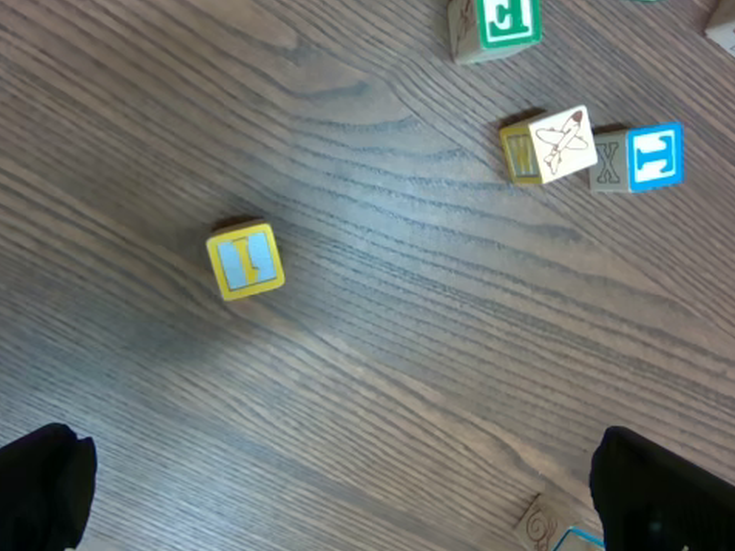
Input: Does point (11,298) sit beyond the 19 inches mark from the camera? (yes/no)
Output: No.
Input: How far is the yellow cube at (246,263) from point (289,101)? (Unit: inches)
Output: 3.3 inches.
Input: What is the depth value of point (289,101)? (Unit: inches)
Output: 9.6 inches.
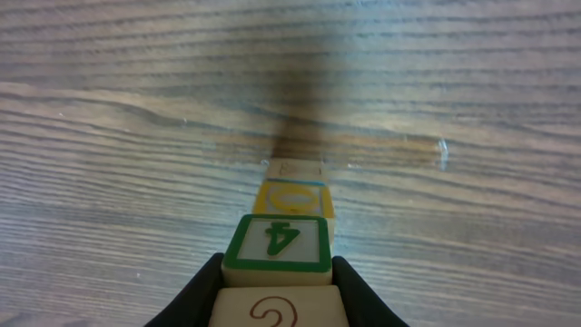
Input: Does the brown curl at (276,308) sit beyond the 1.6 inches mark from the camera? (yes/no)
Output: Yes.
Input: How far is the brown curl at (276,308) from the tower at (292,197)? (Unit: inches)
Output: 2.4 inches.
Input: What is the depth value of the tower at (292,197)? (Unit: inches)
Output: 5.0 inches.
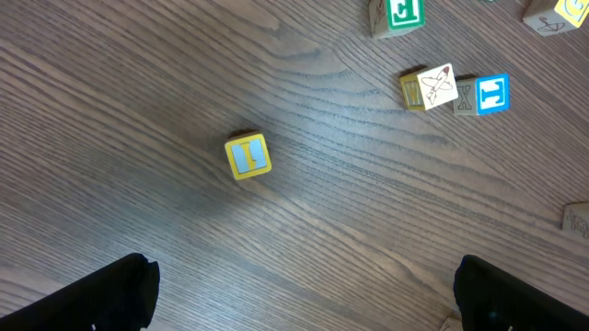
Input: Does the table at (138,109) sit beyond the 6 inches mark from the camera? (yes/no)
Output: Yes.
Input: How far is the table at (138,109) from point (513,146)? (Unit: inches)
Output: 13.6 inches.
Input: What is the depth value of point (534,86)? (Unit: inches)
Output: 11.1 inches.
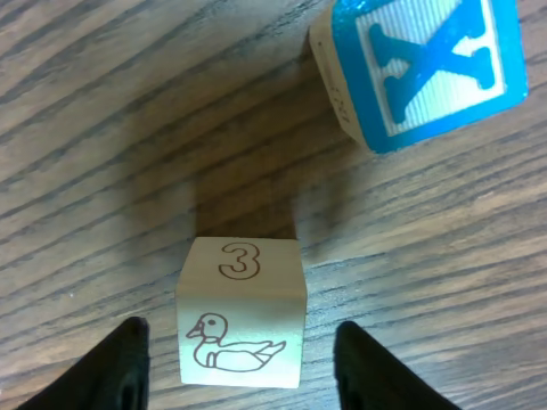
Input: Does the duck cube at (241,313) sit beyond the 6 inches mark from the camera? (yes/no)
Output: No.
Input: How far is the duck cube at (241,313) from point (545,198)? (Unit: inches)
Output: 3.7 inches.
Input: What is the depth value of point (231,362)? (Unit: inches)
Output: 3.5 inches.
